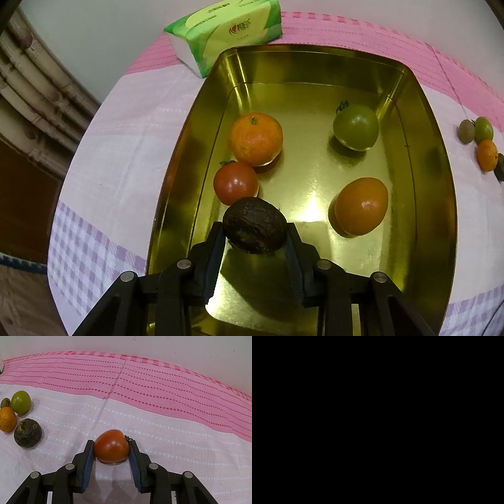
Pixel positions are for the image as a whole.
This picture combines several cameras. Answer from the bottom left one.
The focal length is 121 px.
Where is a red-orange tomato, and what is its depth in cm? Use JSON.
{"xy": [111, 446], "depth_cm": 10.2}
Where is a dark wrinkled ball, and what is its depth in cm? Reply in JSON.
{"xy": [27, 433], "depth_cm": 11.1}
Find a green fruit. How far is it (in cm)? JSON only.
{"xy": [21, 402], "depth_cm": 13.7}
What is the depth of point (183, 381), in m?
0.196
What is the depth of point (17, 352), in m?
0.321
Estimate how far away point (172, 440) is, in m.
0.127
